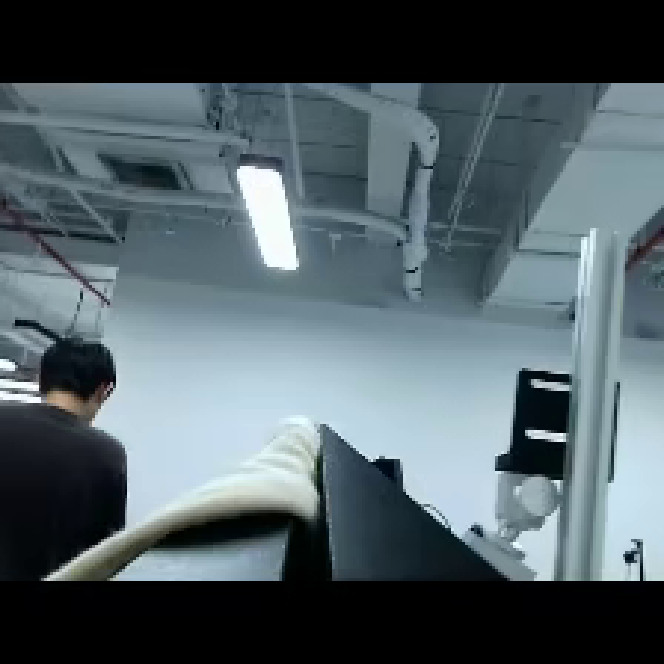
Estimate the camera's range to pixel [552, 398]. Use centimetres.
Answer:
approx. 48.0 centimetres
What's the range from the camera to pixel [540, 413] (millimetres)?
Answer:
approx. 479 millimetres
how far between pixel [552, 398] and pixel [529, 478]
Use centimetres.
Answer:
approx. 5.7 centimetres
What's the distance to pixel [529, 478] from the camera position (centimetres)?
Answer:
approx. 46.8 centimetres
